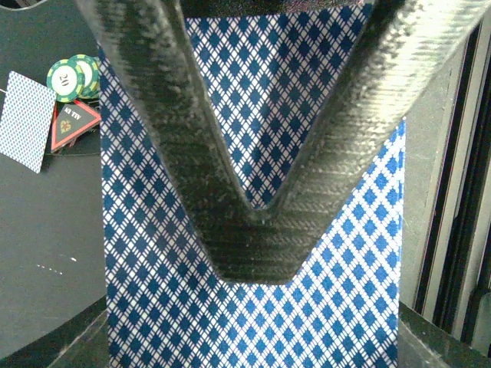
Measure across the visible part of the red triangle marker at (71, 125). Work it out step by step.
Real size ≈ 3.3 cm
Edge pixels: (62, 108), (78, 137)
Size in pixels = sqrt((78 - 62)^2 + (137 - 108)^2) = 33 px
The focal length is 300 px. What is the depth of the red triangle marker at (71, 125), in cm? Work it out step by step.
Depth = focal length * real size / size in pixels = 300 * 3.3 / 33 = 30.0 cm
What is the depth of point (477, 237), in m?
0.24
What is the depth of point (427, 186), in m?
0.25
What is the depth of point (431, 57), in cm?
3.9
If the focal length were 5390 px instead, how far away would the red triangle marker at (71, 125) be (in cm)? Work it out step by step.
Depth = focal length * real size / size in pixels = 5390 * 3.3 / 33 = 539.0 cm
